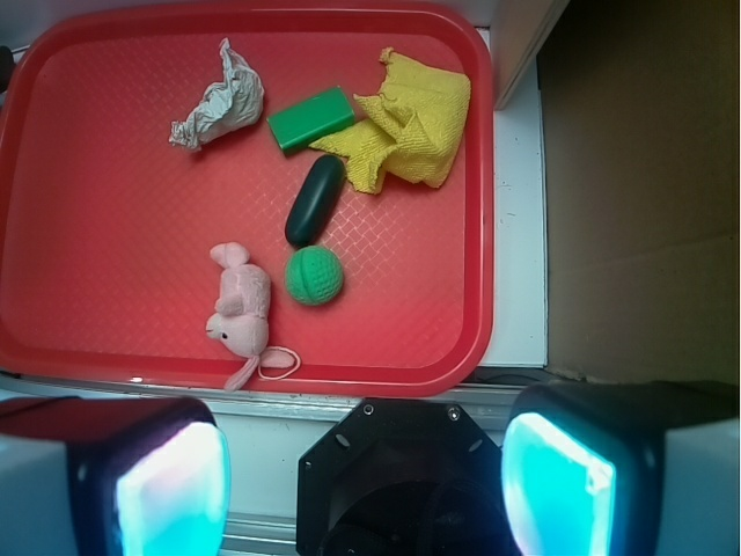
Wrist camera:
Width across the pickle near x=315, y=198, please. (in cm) It's about 2.9 centimetres across.
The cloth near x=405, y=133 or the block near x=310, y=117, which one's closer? The cloth is nearer the lens.
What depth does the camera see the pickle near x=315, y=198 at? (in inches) Roughly 11.0 inches from the viewpoint.
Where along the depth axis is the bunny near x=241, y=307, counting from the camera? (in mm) About 256 millimetres from the camera.
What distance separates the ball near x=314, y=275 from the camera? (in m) The ball near x=314, y=275 sits about 0.259 metres away.
